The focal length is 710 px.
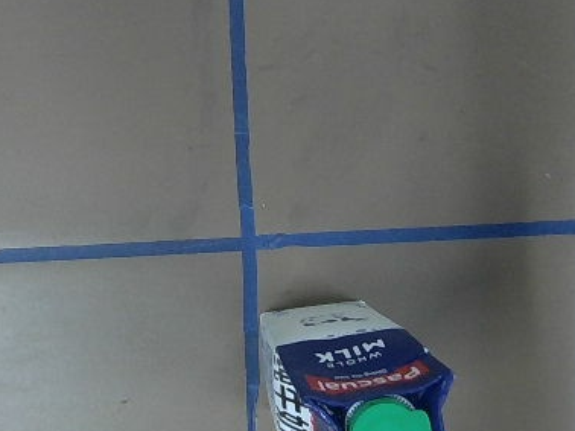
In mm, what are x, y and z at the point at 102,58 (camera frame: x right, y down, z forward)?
(-124, -105, 471)

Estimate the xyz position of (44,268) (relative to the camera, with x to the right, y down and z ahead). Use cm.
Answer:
(-16.7, 3.6, 47.3)

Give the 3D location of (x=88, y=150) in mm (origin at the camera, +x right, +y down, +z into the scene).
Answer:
(-135, -45, 473)

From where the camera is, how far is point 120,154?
47.6 cm

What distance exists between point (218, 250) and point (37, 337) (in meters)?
0.141

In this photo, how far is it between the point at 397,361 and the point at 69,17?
0.308 meters

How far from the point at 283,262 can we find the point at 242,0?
0.582ft

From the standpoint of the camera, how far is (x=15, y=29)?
46.4 cm

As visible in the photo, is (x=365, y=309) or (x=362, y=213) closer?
(x=365, y=309)

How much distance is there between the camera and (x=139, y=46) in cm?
47.3

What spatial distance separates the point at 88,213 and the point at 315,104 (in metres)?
0.171

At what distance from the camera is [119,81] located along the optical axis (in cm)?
47.3

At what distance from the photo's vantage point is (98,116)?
1.551ft

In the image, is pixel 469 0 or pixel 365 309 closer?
pixel 365 309

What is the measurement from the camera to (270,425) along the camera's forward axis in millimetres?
495

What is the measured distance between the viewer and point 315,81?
48.7 centimetres

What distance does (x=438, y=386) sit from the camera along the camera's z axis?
0.319 m

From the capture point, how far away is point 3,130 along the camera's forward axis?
466 millimetres

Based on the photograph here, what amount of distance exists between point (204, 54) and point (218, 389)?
0.231 m

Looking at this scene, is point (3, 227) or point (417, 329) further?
point (417, 329)
